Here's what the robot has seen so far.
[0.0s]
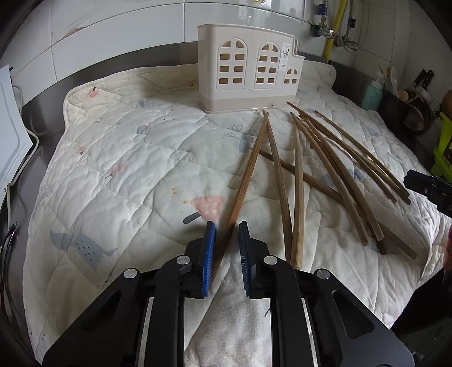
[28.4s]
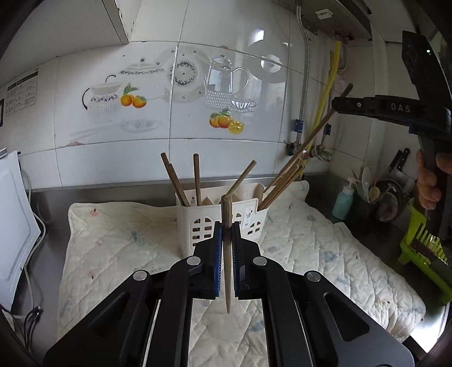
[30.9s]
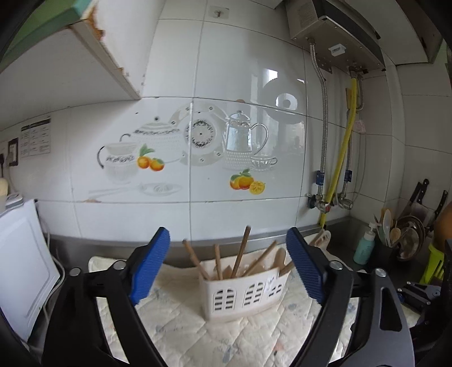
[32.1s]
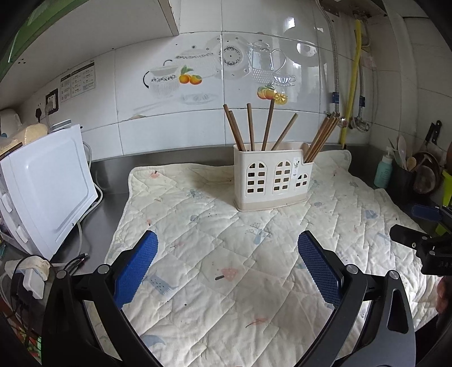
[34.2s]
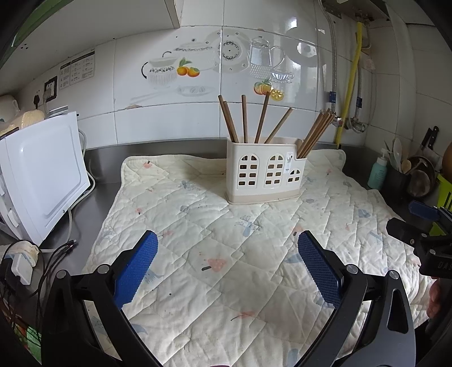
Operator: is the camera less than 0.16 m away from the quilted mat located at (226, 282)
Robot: nope
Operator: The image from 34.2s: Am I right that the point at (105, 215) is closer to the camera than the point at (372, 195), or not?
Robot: yep
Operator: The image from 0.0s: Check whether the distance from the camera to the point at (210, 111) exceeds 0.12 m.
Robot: yep
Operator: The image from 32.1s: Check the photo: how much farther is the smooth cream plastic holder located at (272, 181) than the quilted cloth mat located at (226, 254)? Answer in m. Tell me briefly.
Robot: 0.093 m.
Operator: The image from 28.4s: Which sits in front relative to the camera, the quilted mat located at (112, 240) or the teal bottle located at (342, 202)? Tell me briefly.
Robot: Closer: the quilted mat
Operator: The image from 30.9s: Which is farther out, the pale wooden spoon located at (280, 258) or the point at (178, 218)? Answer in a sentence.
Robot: It's the point at (178, 218).
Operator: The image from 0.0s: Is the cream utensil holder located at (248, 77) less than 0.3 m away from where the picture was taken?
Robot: yep
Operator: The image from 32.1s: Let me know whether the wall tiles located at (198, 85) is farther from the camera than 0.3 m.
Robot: yep
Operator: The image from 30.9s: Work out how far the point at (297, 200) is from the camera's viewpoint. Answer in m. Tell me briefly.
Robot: 0.511 m.
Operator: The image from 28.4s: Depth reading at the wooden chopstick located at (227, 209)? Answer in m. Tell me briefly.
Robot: Looks like 0.119 m.
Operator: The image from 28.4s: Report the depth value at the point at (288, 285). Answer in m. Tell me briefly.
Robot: 0.060 m, roughly.
